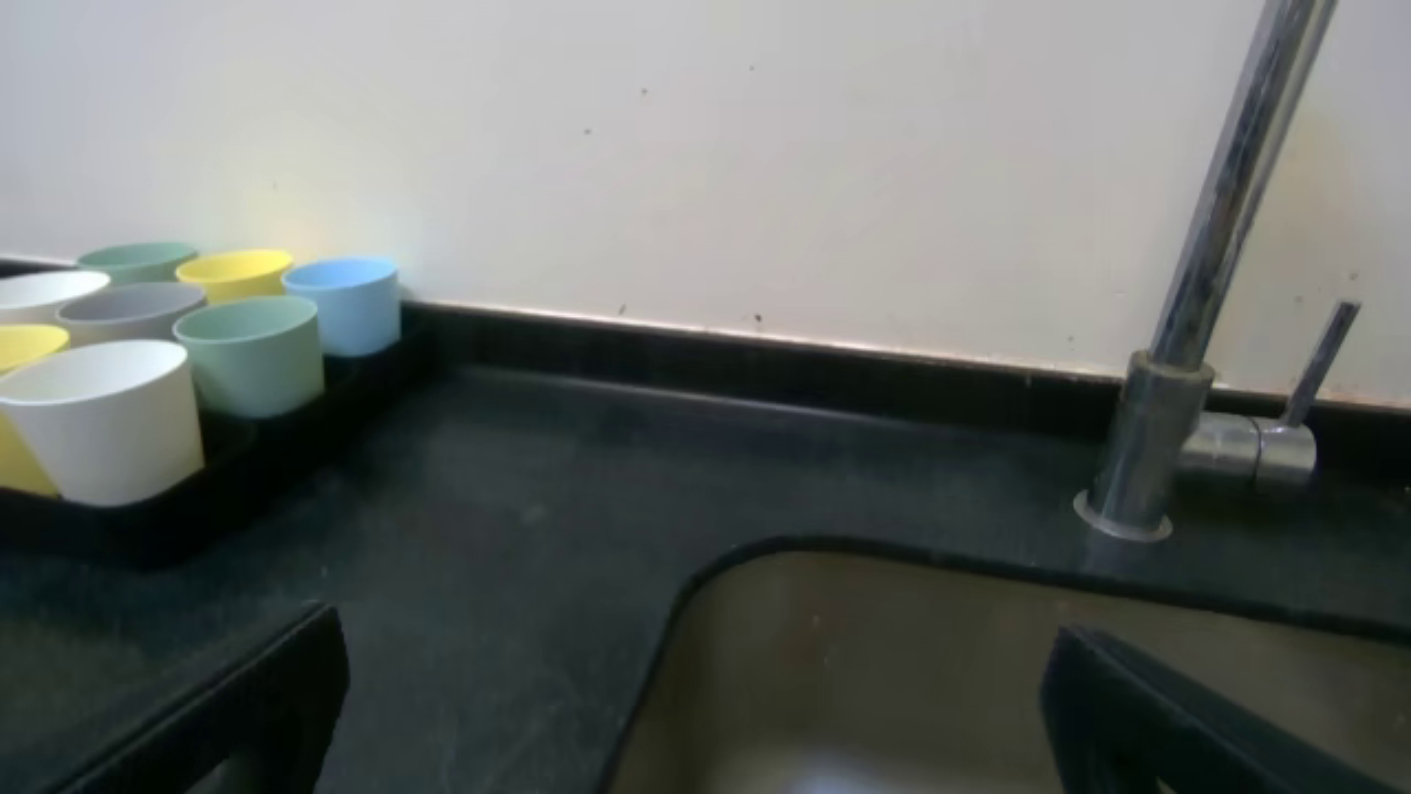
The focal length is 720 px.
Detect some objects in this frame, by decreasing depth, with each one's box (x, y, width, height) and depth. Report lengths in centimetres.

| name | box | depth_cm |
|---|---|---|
| green cup | [75, 243, 123, 44] | 55.5 |
| yellow cup | [176, 249, 117, 55] | 54.3 |
| blue cup | [282, 258, 119, 99] | 48.7 |
| gray cup | [55, 282, 150, 64] | 46.7 |
| green cup | [174, 296, 150, 123] | 40.3 |
| black tray | [0, 309, 434, 260] | 38.7 |
| chrome faucet | [1074, 0, 284, 540] | 35.5 |
| sink | [604, 551, 807, 243] | 34.5 |
| white cup | [0, 340, 203, 165] | 34.1 |

